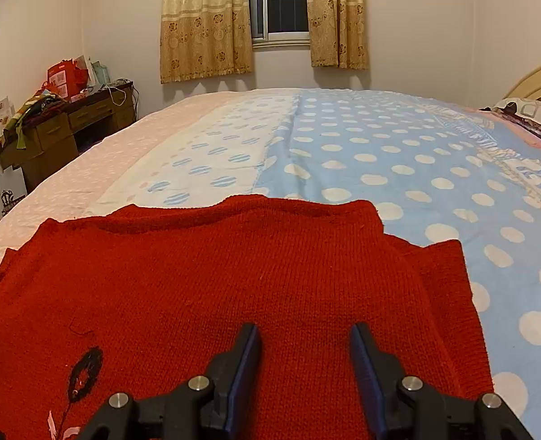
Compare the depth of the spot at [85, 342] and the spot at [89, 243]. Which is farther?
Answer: The spot at [89, 243] is farther.
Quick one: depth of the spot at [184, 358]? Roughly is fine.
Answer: The camera is 4 inches from the spot at [184, 358].
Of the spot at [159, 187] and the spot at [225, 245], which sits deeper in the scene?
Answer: The spot at [159, 187], it's more distant.
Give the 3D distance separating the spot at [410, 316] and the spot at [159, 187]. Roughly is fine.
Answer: Around 12 inches.
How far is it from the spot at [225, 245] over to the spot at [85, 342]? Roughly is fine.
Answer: Best guess: 4 inches.
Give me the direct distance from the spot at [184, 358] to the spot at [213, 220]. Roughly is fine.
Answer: About 5 inches.
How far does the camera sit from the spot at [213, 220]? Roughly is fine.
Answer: 8 inches, roughly.
